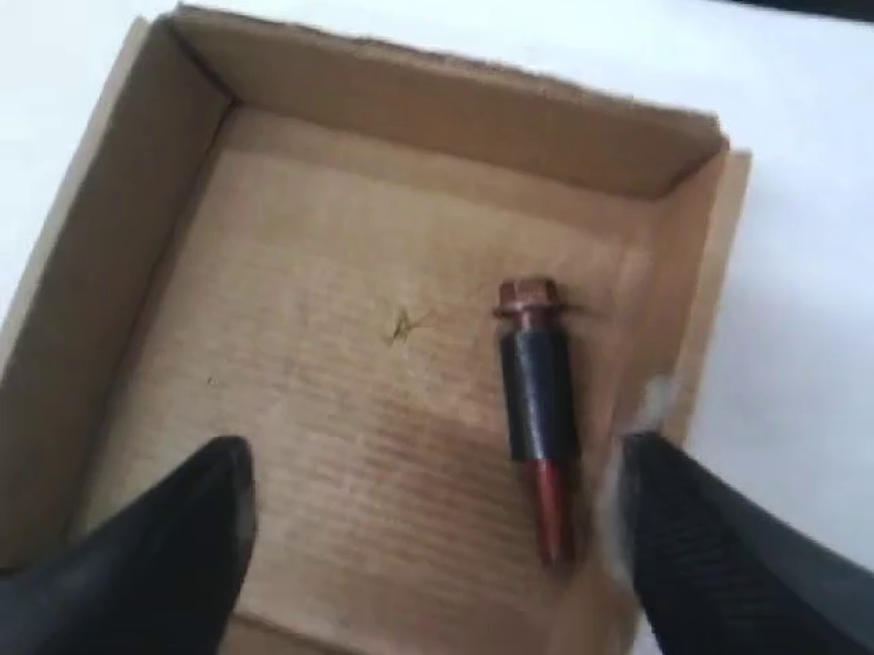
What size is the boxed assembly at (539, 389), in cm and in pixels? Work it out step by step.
Real size ~ 7.2 cm
Endpoints: (527, 278), (559, 563)
Size in the image = sqrt((559 - 527)**2 + (563 - 278)**2) = 287 px
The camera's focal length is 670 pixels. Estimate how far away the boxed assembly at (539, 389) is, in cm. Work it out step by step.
Distance from the camera = focal length * real size / size in the image = 670 * 7.2 / 287 = 16.8 cm
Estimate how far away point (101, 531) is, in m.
0.085
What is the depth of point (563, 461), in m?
0.167
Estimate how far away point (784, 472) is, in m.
0.171
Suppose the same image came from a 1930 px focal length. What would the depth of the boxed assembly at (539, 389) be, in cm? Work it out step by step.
Distance from the camera = focal length * real size / size in the image = 1930 * 7.2 / 287 = 48.4 cm
